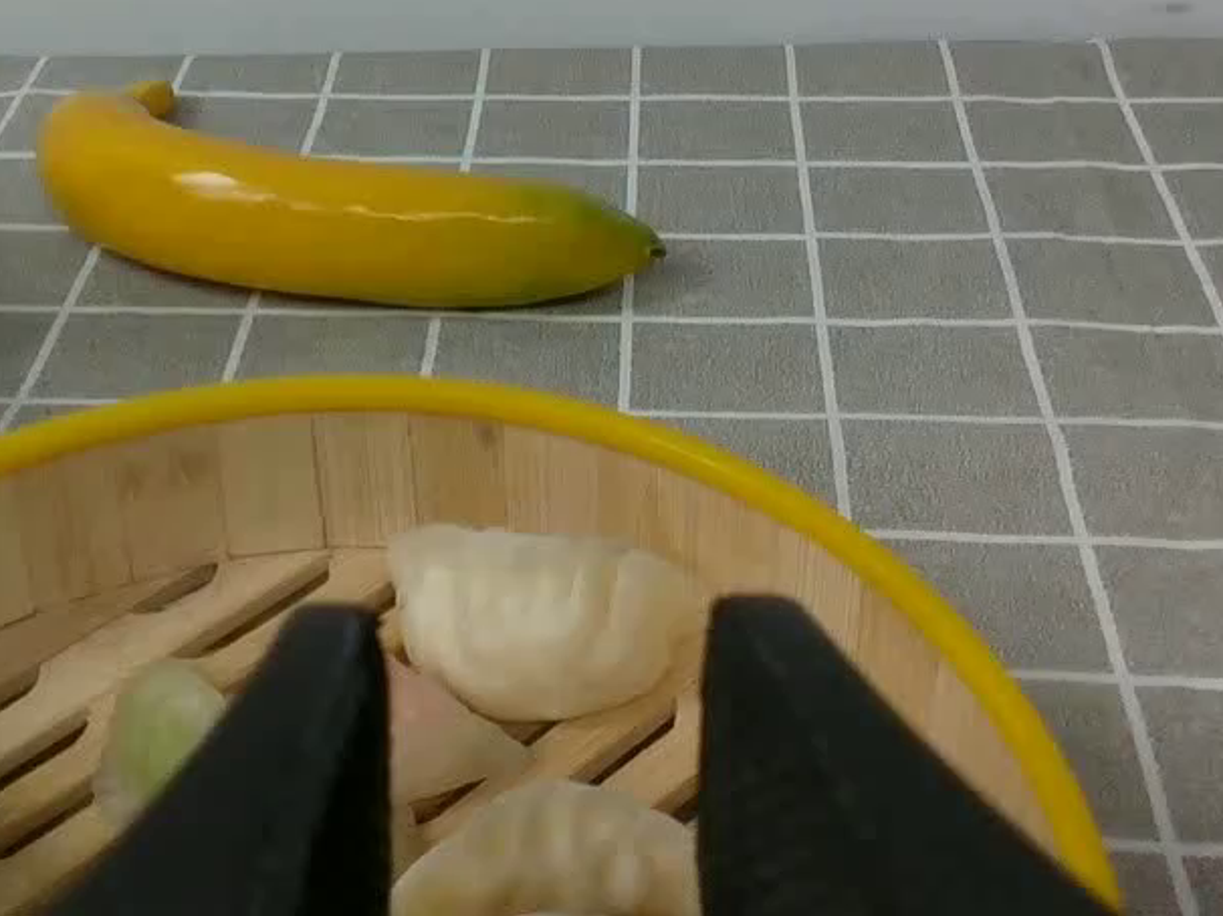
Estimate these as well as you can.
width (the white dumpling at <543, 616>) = 1.3 inches
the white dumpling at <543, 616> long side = 1.9 inches
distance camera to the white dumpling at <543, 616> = 11.9 inches
